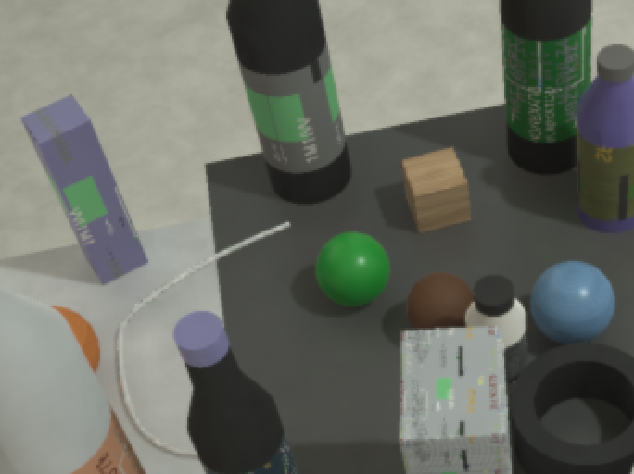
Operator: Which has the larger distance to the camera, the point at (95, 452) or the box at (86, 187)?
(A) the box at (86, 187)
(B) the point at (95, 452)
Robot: (A)
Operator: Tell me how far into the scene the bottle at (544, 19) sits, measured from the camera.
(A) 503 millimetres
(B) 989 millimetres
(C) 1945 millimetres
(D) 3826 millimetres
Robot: (B)
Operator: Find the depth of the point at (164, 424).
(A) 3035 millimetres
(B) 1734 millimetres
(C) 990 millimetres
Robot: (C)
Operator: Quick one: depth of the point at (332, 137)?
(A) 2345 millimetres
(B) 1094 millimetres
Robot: (B)
